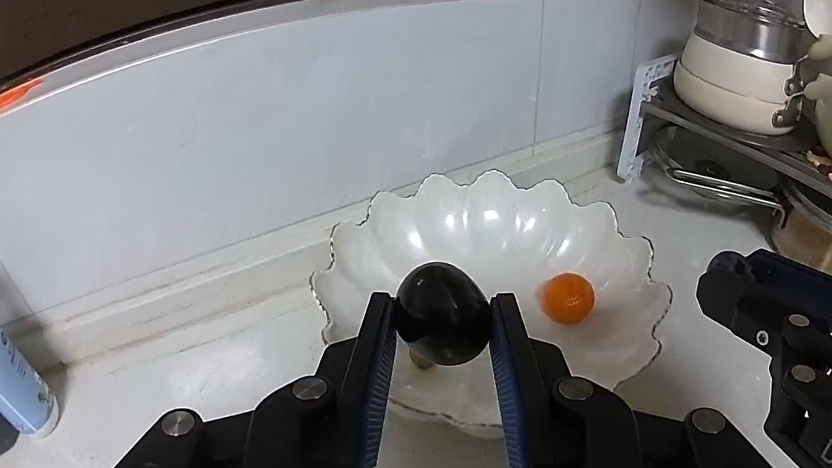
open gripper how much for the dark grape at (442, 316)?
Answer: roughly 2.5cm
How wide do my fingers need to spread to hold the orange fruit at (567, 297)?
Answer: Maybe 4.7cm.
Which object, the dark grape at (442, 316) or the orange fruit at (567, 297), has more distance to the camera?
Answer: The orange fruit.
